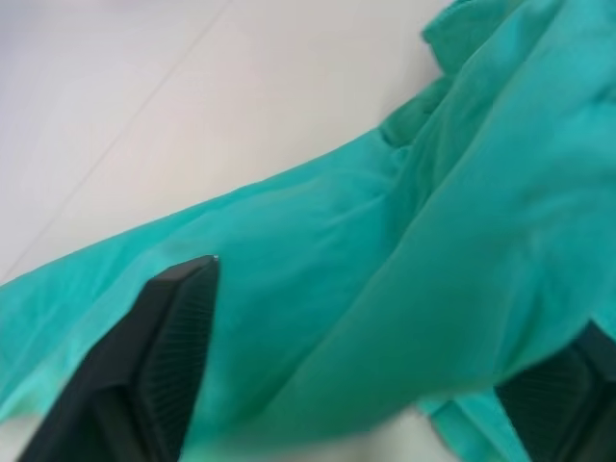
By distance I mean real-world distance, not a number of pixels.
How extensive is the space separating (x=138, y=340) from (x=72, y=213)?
228 mm

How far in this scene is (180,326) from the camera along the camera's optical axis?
2.90 inches

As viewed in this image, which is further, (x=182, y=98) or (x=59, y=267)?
(x=182, y=98)

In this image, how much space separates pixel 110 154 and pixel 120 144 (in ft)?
0.037

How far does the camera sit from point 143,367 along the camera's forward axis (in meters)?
0.060

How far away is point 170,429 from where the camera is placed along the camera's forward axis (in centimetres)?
6.9

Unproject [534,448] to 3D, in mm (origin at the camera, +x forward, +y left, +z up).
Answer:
(72, -44, -42)

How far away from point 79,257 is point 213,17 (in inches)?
11.39

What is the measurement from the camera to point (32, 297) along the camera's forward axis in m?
0.202

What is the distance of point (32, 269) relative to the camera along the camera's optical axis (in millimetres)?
223

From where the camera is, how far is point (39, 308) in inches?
7.75

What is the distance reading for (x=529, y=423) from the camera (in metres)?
0.073

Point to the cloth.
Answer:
[385,242]

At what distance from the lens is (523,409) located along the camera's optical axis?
74 mm

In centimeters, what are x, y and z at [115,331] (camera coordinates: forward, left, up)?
(6.6, 3.4, -1.7)

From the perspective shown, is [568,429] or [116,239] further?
[116,239]
